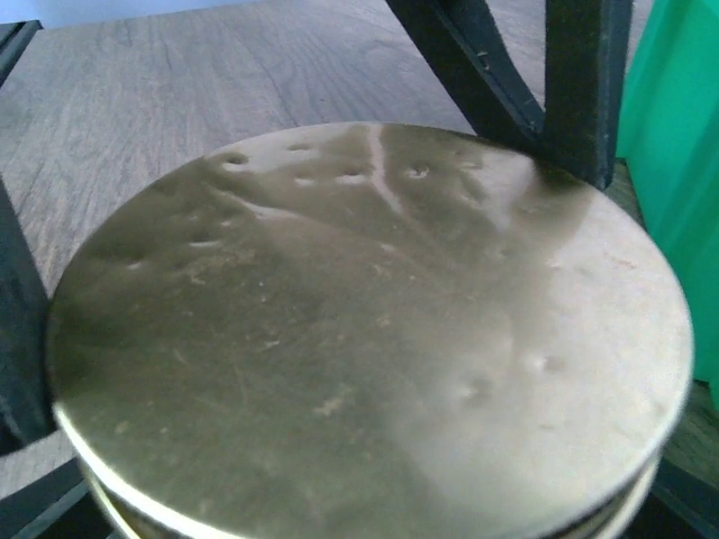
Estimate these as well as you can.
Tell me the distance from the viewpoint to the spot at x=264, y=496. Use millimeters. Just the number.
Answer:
37
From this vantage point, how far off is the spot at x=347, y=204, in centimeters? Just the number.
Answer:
7
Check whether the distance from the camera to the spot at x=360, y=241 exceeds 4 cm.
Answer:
Yes.
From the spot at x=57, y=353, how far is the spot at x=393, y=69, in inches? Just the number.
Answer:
12
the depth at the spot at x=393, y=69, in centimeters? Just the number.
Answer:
31
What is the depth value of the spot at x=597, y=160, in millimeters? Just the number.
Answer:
73
